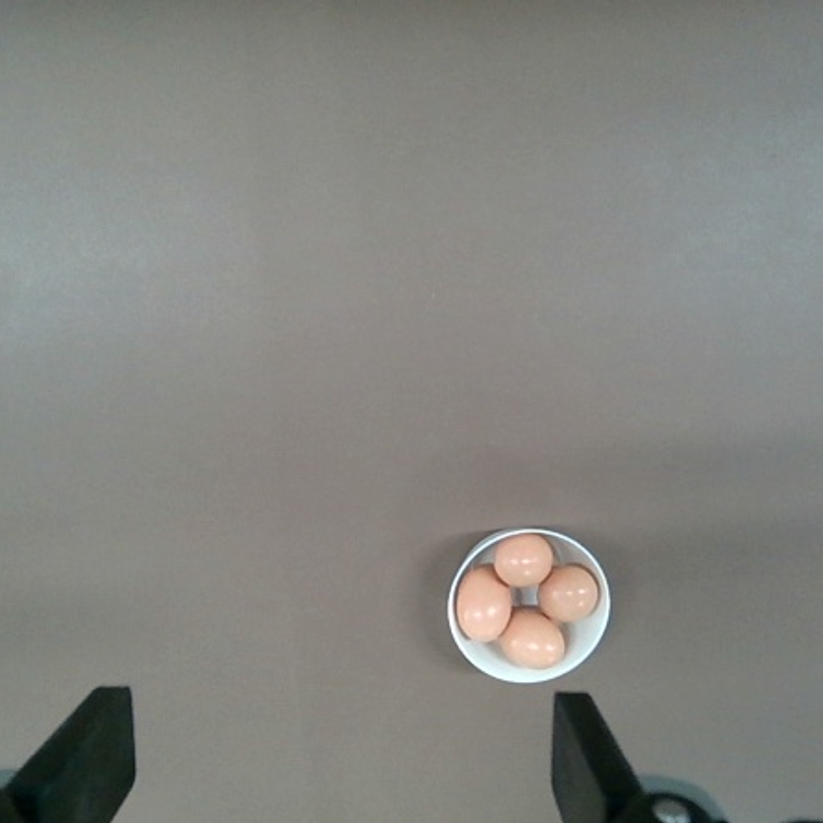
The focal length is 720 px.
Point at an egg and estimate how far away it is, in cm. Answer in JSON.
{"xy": [485, 596], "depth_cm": 52.0}
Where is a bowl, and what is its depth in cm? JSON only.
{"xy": [583, 633], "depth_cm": 52.8}
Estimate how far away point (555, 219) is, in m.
0.52
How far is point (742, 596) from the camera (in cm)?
56.8
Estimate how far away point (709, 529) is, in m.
0.56
